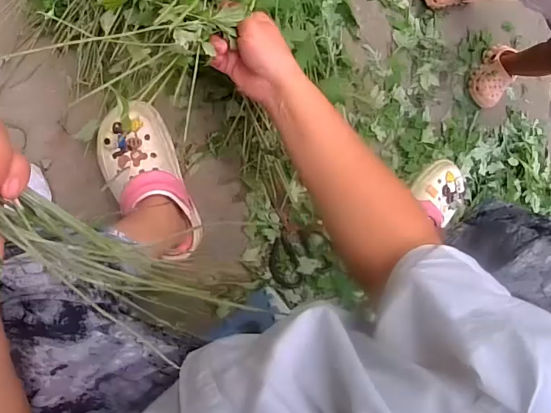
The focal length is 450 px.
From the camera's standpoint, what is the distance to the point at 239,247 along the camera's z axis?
76.2 centimetres

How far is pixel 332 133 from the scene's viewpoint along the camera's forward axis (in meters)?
0.408

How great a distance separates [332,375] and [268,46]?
0.954ft

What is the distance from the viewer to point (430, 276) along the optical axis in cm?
27.0

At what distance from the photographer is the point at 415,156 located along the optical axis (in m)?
0.789

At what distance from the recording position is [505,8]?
2.584ft

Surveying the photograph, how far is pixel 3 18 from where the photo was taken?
58.3 centimetres

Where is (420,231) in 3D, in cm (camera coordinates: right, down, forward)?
(12.8, 2.6, 38.3)

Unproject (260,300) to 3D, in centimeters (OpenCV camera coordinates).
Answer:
(-2.0, 15.9, 75.5)

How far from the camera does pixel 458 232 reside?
1.979 ft

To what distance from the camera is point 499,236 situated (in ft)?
1.684

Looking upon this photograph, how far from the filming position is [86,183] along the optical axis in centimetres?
68.4

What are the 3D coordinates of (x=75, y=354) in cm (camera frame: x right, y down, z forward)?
(-14.5, 12.2, 31.5)

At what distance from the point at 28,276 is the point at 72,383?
0.320 ft
